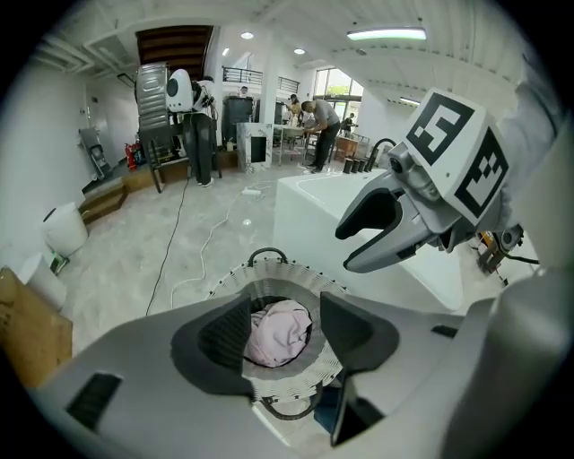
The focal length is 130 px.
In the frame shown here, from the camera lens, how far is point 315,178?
0.618 metres

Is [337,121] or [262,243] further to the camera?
[337,121]

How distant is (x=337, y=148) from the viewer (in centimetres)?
399.9

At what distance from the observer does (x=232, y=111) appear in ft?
6.374

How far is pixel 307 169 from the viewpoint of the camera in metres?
2.670

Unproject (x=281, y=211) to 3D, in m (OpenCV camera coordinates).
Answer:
(-0.030, -0.079, 0.601)

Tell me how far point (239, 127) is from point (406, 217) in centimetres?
260.4

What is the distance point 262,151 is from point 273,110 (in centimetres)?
93.9

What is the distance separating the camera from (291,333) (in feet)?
1.573

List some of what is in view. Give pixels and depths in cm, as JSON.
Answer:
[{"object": "round white woven basket", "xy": [296, 276], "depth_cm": 48.4}]

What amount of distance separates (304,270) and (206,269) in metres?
0.697

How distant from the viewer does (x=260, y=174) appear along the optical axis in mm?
2189

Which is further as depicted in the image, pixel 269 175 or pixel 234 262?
pixel 269 175

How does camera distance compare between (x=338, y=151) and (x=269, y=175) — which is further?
(x=338, y=151)

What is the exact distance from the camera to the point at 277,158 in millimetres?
2946

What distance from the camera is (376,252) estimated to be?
111 mm

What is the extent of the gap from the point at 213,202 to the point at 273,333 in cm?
141.3

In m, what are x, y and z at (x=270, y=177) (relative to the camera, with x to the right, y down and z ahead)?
(-0.287, -0.848, 2.127)
